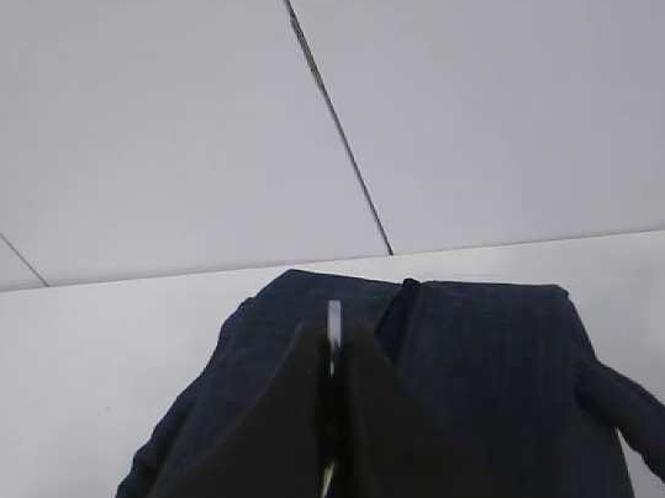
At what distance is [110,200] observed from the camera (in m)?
0.544

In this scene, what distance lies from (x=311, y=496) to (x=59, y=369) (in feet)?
1.812

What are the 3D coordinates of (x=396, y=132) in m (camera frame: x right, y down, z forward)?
(0.045, -0.082, 0.422)

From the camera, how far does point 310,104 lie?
41.8cm

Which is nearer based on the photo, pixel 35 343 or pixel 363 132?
pixel 363 132

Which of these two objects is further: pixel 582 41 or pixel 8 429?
pixel 8 429

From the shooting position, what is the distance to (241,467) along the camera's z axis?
72 millimetres

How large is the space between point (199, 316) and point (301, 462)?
1.594ft

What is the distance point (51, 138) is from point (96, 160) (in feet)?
0.126

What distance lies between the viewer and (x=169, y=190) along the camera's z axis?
51.7cm

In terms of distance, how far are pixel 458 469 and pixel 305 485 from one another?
1.8 cm

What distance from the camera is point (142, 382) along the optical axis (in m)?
0.506

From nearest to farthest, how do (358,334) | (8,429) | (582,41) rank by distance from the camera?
(358,334) → (582,41) → (8,429)

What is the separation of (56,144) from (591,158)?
0.415 metres

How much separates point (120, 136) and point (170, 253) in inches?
5.63

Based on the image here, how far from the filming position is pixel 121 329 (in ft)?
1.867

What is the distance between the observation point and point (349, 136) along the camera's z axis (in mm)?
432

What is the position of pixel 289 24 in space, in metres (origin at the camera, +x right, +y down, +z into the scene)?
(-0.027, -0.140, 0.376)

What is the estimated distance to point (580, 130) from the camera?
0.393 metres

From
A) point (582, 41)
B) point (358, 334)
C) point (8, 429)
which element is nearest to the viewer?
point (358, 334)

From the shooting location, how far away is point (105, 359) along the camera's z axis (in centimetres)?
54.5

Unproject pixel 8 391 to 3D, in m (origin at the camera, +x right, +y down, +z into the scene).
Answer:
(-0.292, 0.128, 0.556)

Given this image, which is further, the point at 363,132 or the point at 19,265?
the point at 19,265
